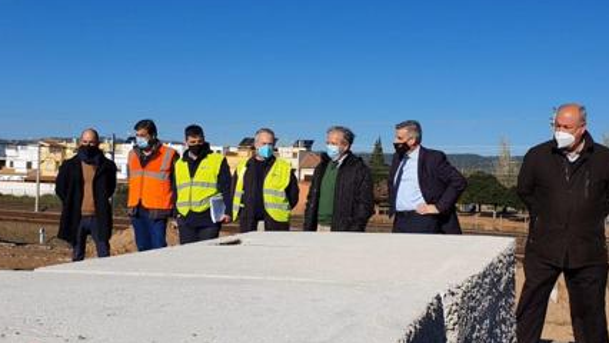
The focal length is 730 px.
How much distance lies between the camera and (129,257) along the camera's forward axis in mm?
3060

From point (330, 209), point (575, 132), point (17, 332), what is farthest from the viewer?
point (330, 209)

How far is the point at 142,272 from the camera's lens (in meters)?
2.61

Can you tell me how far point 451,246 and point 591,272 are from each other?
1710 mm

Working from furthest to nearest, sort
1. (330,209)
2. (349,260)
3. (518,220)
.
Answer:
(518,220) → (330,209) → (349,260)

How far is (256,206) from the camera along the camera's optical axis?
7311 mm

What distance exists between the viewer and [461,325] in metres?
2.39

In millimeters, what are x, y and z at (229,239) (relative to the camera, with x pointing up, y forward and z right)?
(-366, 3919, -403)

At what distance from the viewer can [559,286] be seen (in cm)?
1080

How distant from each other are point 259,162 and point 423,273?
485 centimetres

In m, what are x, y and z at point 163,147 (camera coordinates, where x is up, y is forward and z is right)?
(0.25, 7.70, -1.48)

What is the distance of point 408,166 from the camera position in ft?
20.5

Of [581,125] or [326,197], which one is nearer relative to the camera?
[581,125]

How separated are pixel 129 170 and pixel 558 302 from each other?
19.8 feet

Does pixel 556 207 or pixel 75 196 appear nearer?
pixel 556 207

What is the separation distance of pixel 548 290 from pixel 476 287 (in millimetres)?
2606

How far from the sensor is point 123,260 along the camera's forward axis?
2.94 m

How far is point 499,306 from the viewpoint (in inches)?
134

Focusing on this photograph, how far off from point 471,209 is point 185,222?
46.3 metres

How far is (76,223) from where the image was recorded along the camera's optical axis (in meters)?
7.93

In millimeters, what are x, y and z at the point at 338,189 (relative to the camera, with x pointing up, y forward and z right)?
(-167, 6745, 313)

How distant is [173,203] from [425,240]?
405cm

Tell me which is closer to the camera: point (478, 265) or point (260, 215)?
point (478, 265)
